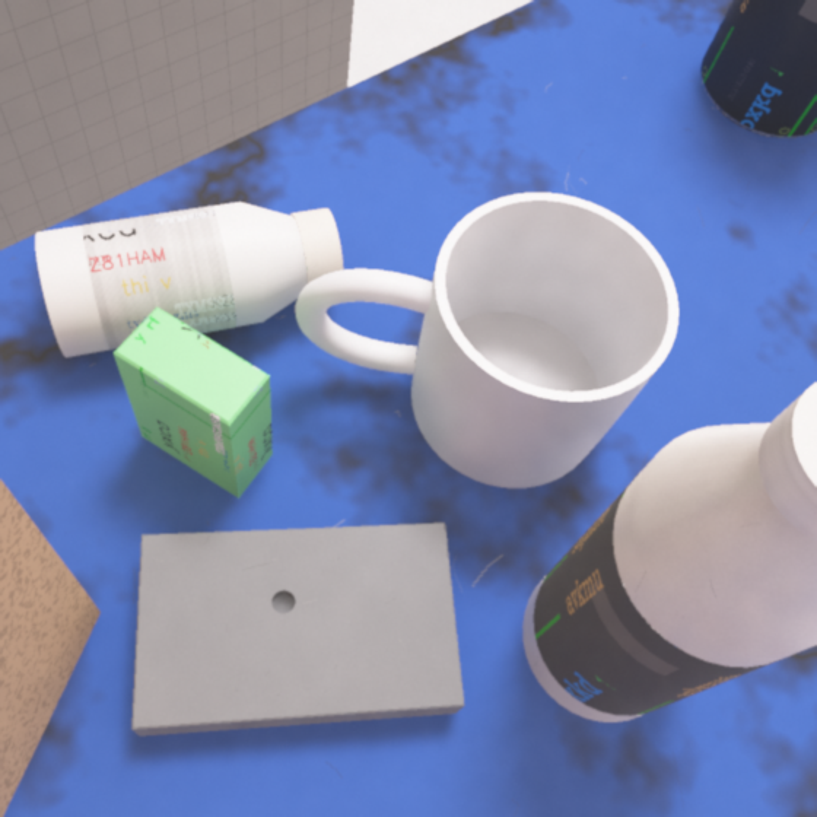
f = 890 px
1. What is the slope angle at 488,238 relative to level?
90 degrees.
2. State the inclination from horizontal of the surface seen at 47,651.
90 degrees.
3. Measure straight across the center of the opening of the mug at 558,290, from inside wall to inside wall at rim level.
7.0 centimeters.
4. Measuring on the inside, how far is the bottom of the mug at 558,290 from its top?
6.4 centimeters.
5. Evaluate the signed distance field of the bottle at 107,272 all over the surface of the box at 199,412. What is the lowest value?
1.4 centimeters.
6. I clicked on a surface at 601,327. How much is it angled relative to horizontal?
88 degrees.
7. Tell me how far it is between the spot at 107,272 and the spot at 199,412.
6.7 centimeters.
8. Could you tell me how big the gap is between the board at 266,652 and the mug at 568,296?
2.5 centimeters.
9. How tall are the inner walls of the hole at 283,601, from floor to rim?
0.5 centimeters.
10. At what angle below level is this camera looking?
62 degrees.
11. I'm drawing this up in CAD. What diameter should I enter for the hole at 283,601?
0.7 centimeters.
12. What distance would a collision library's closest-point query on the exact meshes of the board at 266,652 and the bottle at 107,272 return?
6.9 centimeters.
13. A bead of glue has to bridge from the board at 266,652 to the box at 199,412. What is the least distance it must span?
1.7 centimeters.
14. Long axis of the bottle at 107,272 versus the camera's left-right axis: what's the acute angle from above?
16 degrees.
